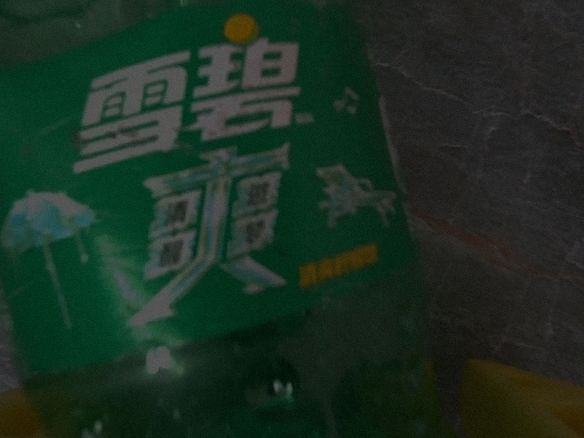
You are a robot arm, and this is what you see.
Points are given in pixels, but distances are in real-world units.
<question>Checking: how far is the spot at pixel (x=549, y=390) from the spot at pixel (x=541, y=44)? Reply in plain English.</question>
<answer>Approximately 7.3 cm.</answer>
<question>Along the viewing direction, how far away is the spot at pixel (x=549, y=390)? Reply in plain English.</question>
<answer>The depth is 7.2 cm.</answer>
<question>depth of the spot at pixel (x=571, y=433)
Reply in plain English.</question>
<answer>That's 5.9 cm.</answer>
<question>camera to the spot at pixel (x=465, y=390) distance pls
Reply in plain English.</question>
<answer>Close to 8.6 cm.</answer>
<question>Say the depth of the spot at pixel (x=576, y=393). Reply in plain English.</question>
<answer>7.1 cm or so.</answer>
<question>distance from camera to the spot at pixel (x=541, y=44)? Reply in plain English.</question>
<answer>About 8.9 cm from the camera.</answer>
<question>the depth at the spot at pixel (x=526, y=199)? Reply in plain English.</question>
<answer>Depth: 9.1 cm.</answer>
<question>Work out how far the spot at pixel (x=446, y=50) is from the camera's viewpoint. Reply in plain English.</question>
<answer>Around 9.1 cm.</answer>
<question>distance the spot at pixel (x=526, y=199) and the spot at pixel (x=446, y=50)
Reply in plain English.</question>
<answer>Roughly 3.9 cm.</answer>
